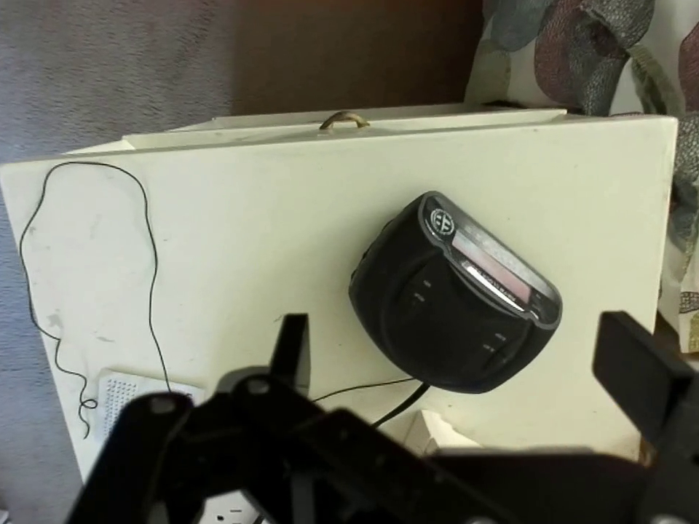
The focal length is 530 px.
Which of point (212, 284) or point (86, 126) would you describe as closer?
point (212, 284)

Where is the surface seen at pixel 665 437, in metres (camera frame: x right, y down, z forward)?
(0.054, 0.030, 0.090)

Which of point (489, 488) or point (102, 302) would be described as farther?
point (102, 302)

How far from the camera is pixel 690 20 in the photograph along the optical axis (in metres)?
0.528

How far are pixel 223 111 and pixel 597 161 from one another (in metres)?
0.837

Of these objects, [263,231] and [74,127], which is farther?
[74,127]

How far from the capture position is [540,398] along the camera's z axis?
419 mm

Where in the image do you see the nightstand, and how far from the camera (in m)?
[250,232], 0.377 m

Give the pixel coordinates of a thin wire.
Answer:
(155, 262)

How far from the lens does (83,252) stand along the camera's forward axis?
1.251 feet

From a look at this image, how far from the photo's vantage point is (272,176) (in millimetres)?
366

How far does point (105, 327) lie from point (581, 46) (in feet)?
2.024

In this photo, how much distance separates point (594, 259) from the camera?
1.258 feet

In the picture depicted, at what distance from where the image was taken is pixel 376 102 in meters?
1.057

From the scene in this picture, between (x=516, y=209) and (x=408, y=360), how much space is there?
12.9cm

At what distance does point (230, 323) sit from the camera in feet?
1.301

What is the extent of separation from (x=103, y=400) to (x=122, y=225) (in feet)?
0.463

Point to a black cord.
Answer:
(402, 407)

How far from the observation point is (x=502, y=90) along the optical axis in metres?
0.783

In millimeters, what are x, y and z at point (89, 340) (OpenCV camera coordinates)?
(-194, 58, 401)
